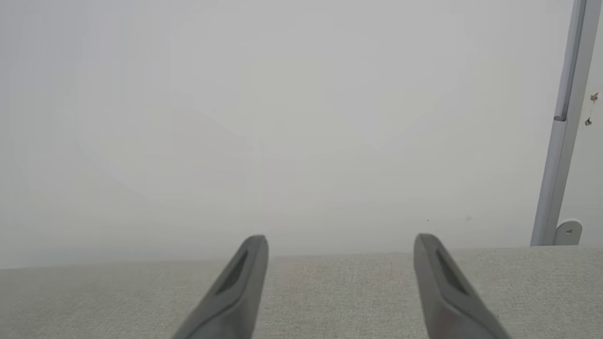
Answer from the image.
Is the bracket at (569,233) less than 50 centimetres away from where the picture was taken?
no
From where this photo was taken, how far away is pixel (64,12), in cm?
51.5
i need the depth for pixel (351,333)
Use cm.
33.7
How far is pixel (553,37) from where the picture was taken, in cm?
44.9
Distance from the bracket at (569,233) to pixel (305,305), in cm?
54.0
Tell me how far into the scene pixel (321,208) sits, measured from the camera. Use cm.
59.2
